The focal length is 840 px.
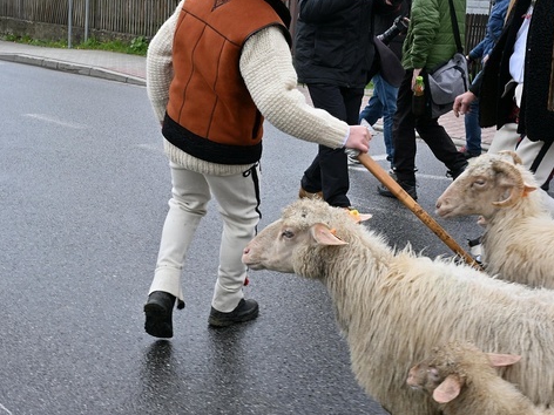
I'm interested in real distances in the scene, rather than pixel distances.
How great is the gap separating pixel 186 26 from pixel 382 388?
1.89 m

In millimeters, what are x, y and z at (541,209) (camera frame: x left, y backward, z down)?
(-1390, -4509, 10)

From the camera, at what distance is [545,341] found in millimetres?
2963

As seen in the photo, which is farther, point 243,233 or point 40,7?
point 40,7

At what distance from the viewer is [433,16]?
7256mm

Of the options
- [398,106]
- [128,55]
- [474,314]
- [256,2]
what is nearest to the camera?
[474,314]

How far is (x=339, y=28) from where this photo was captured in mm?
6234

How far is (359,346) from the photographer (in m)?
3.30

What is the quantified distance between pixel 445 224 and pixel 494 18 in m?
3.52

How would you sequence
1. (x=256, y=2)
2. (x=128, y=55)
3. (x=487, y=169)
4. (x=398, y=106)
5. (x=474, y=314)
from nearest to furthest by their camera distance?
1. (x=474, y=314)
2. (x=256, y=2)
3. (x=487, y=169)
4. (x=398, y=106)
5. (x=128, y=55)

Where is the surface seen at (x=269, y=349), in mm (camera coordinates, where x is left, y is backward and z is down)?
(40, -4324, 734)

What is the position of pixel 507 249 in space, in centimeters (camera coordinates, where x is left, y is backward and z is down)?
(-116, -430, 21)

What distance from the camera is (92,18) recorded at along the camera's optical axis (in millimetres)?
21035

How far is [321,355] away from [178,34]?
1.75m

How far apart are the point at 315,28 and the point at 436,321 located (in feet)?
11.9

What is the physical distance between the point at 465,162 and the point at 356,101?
165 centimetres

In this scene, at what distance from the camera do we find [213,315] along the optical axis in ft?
14.9

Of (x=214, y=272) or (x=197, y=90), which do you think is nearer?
(x=197, y=90)

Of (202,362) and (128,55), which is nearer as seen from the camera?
(202,362)

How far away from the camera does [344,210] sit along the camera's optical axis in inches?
142

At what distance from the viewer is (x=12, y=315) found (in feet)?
14.8

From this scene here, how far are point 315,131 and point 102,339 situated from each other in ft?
5.21

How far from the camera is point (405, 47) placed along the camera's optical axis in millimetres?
7604
